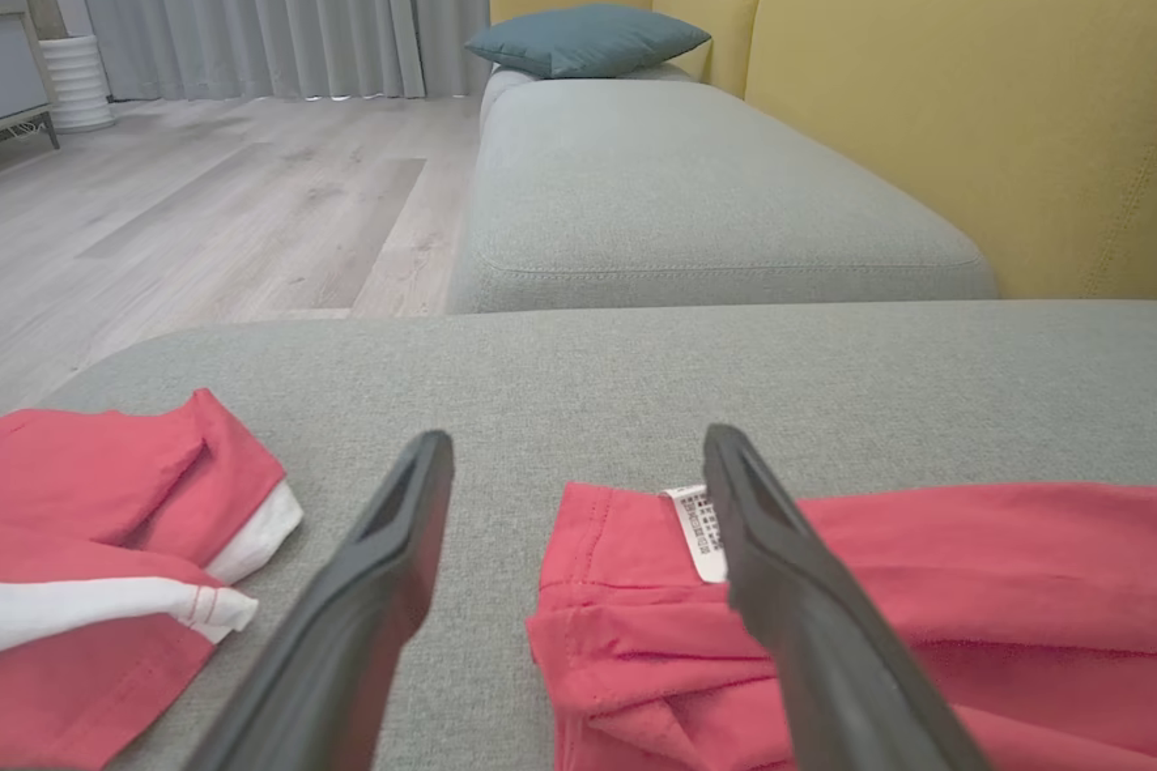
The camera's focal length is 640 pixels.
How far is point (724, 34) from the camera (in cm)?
159.0
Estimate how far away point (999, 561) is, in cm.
20.1
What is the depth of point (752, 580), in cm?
8.4
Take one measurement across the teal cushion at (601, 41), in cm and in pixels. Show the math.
Actual size ≈ 64.0 cm
Edges: (469, 41), (706, 41)
Apparent size = 706 - 469 = 237 px
